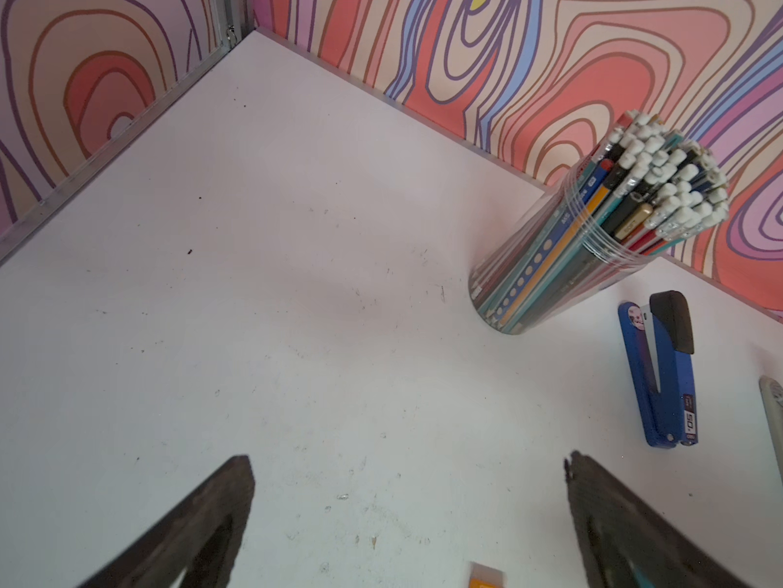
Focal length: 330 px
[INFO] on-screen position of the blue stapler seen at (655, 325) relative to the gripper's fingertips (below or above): above
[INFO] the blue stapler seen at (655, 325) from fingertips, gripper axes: right 269 mm / down 105 mm / forward 239 mm
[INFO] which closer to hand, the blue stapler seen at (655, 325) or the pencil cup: the pencil cup
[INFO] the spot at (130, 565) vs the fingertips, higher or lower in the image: lower
